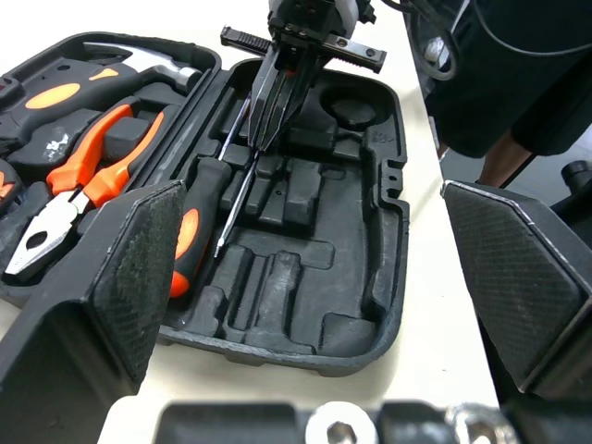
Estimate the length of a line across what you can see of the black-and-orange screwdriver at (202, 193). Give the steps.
True span ≈ 1.9 cm
Opposite edges: (188, 189), (219, 199)
Span in the image = √((219 - 188)² + (199 - 189)²) = 33 px
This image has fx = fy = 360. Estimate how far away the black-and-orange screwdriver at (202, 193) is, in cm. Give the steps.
Depth = focal length × true span / span in the image = 360 × 1.9 / 33 = 20.7 cm
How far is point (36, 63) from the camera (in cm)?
27.1
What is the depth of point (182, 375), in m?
0.18
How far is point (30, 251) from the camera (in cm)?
17.8
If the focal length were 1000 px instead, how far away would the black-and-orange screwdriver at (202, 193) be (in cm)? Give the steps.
Depth = focal length × true span / span in the image = 1000 × 1.9 / 33 = 57.6 cm
